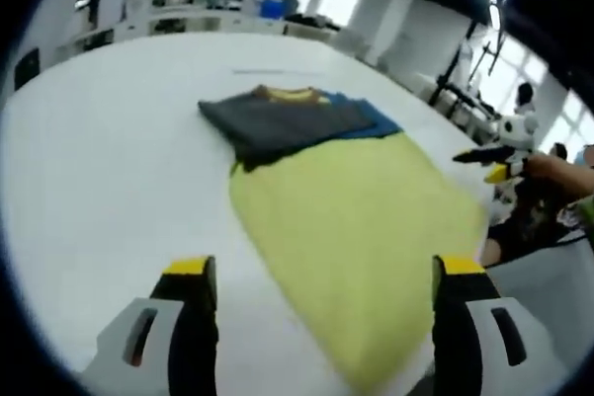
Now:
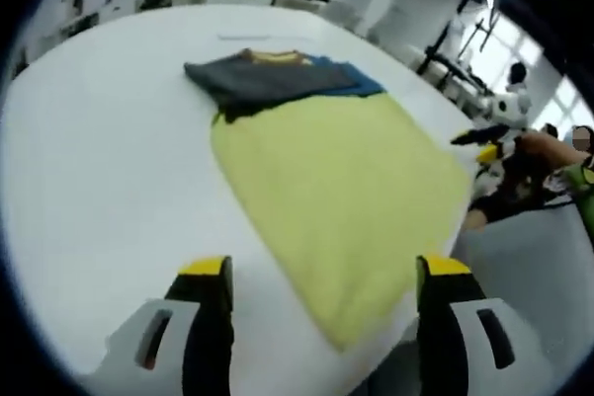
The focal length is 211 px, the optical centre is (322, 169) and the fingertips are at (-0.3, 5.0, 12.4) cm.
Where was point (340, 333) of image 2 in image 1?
[353, 367]
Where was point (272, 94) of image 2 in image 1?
[290, 139]
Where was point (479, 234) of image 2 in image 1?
[496, 271]
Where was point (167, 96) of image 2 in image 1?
[181, 136]
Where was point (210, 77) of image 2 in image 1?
[225, 118]
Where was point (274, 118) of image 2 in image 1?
[293, 167]
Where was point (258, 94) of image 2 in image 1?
[275, 139]
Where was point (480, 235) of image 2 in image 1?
[497, 272]
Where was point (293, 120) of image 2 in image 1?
[311, 168]
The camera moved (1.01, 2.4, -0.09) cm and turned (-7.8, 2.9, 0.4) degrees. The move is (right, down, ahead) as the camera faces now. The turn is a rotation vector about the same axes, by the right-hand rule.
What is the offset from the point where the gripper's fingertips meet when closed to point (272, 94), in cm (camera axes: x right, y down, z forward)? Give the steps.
Same point in image 1: (290, 139)
Lens distortion: too large to triangulate
Depth by eye ≈ 25.3 cm
Right of the camera ≈ -6.5 cm
Down from the camera ≈ -9.7 cm
From the fingertips = (right, down, depth) - fingertips = (-6.5, -9.7, 25.3) - (-0.3, 5.0, 12.4) = (-6.2, -14.7, 12.9) cm
If I closed now, would that point be between the fingertips? no
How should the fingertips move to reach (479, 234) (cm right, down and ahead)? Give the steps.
Same point in image 1: (496, 271)
Lens distortion: too large to triangulate
Depth by eye ≈ 20.4 cm
Right of the camera ≈ 20.1 cm
Down from the camera ≈ 8.3 cm
From the fingertips = (right, down, depth) - fingertips = (20.1, 8.3, 20.4) - (-0.3, 5.0, 12.4) = (20.4, 3.3, 8.0) cm
If I closed now, would that point be between the fingertips? no
